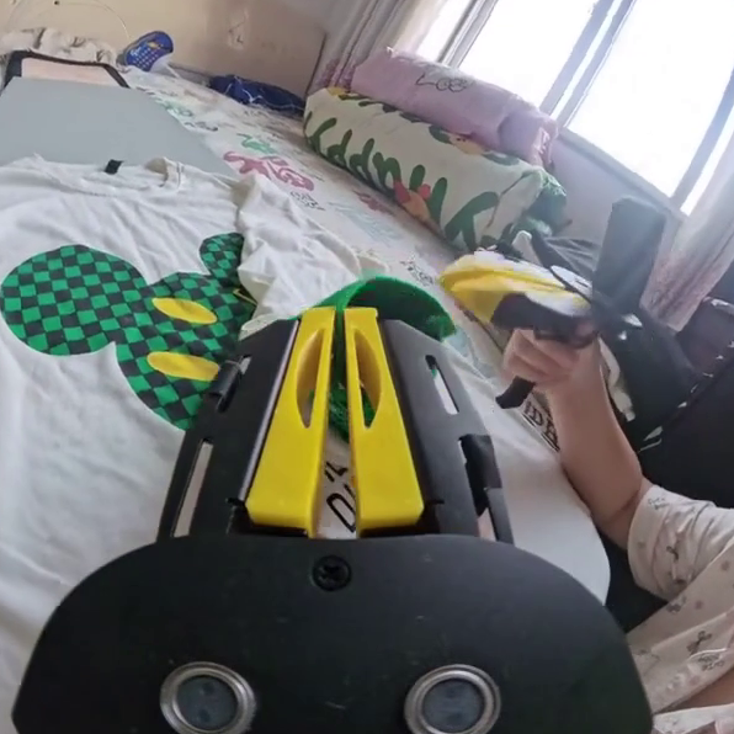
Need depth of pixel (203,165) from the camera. ~0.69 m
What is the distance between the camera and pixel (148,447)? ~0.25 m
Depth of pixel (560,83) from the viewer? ~1.65 m
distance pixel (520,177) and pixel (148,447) ~1.34 m
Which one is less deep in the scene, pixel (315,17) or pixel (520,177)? Pixel (520,177)
